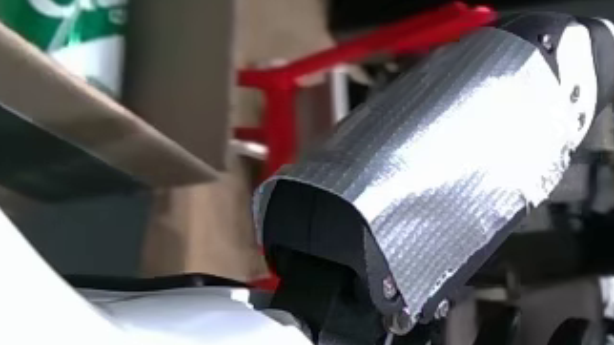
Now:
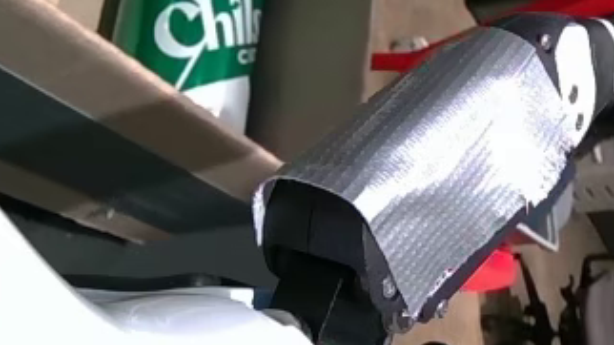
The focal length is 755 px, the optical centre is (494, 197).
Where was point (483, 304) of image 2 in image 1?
hidden
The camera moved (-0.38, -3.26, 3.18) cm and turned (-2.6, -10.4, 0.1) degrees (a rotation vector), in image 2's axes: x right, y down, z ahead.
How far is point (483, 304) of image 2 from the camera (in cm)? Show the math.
Match in image 1: hidden, so can't triangulate
Depth ≈ 270.9 cm
